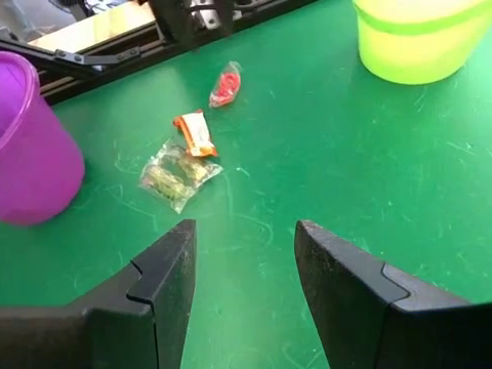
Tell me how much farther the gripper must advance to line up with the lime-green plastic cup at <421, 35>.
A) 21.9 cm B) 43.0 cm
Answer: A
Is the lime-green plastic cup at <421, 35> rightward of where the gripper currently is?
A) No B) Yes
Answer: B
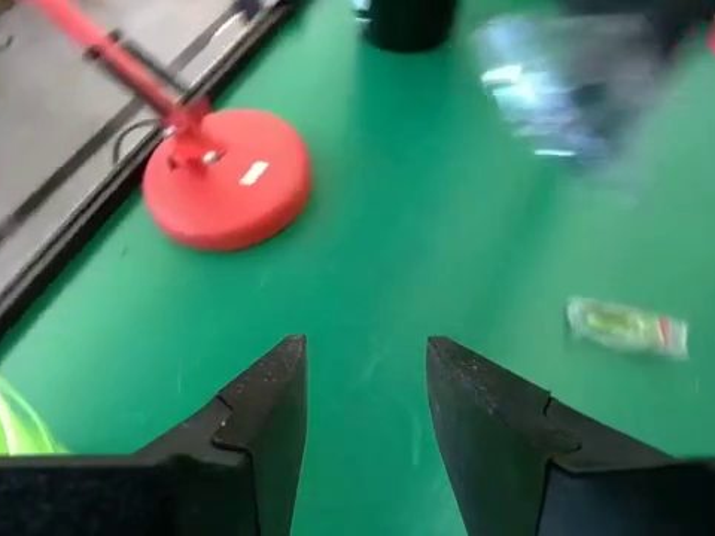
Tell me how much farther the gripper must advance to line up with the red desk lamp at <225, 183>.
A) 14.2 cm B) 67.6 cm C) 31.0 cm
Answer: C
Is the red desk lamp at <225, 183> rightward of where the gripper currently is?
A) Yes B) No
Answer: B
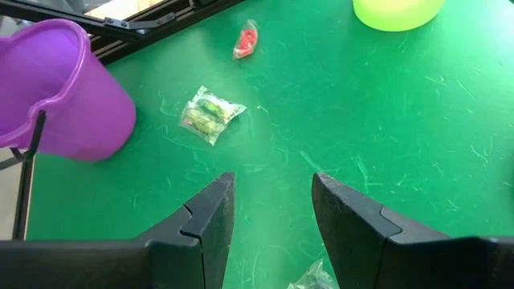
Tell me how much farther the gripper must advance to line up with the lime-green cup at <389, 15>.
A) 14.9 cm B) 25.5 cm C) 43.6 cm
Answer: B
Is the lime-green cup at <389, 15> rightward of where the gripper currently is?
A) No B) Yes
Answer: B
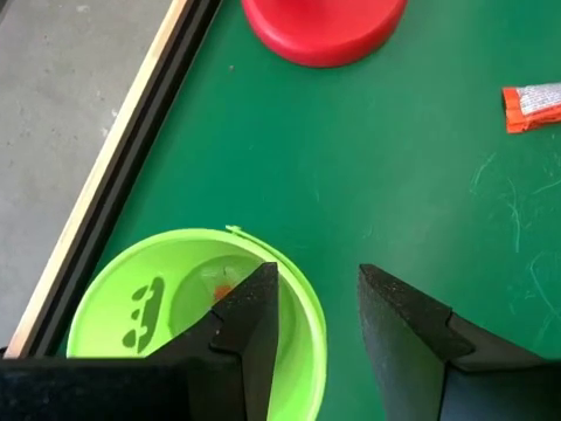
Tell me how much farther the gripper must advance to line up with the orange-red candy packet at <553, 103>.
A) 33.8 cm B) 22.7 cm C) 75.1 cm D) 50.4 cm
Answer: B
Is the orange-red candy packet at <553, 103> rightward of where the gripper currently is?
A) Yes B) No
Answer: A
